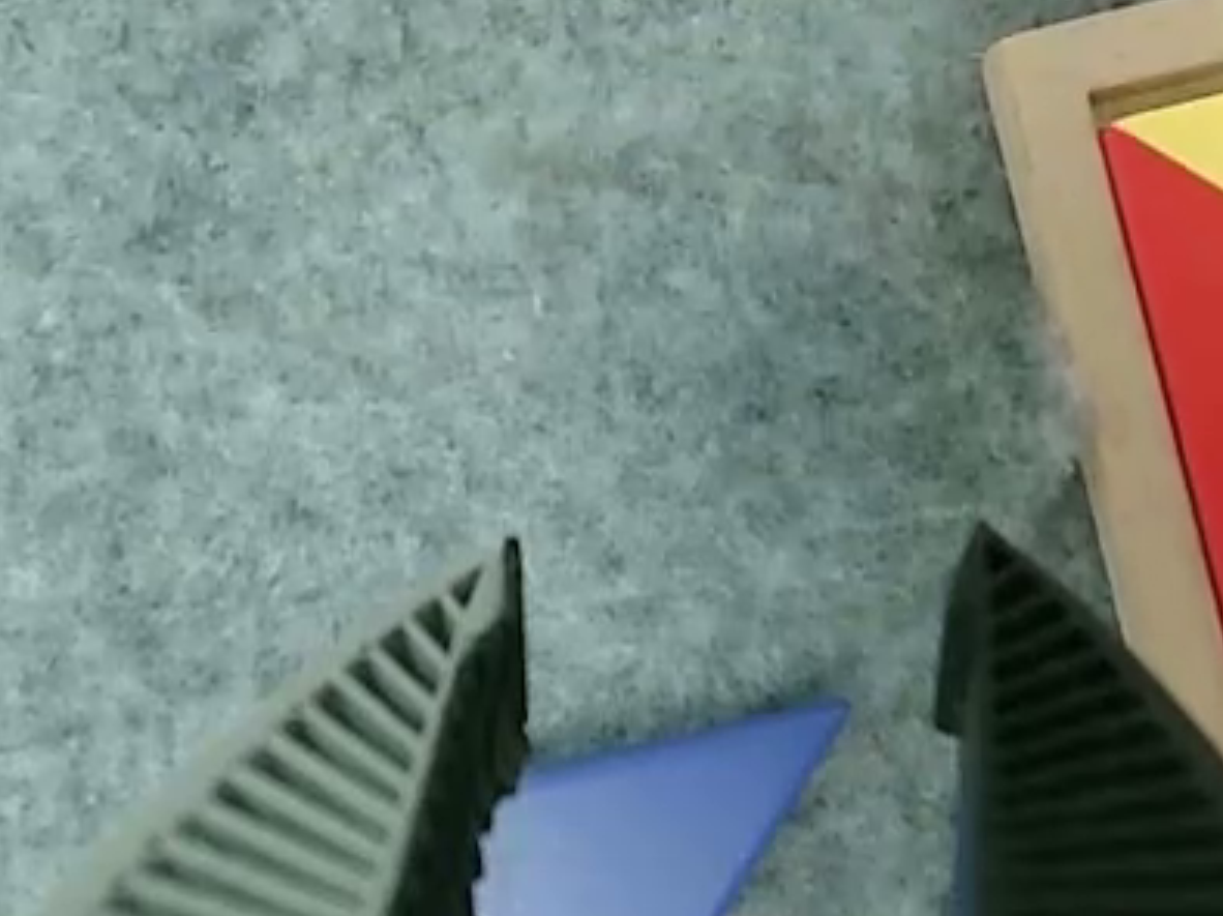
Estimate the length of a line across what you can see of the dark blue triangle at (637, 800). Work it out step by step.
Physical size ≈ 2.7 cm
Edges: (570, 757), (750, 873)
Size in pixels = √((750 − 570)² + (873 − 757)²) = 214 px
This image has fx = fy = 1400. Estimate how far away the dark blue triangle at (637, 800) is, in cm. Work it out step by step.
Distance = focal length × physical size / size in pixels = 1400 × 2.7 / 214 = 17.7 cm
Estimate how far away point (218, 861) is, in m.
0.089
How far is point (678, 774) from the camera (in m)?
0.180
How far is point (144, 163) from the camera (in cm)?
19.5
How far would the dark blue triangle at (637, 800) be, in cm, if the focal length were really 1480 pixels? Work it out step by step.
Distance = focal length × physical size / size in pixels = 1480 × 2.7 / 214 = 18.7 cm
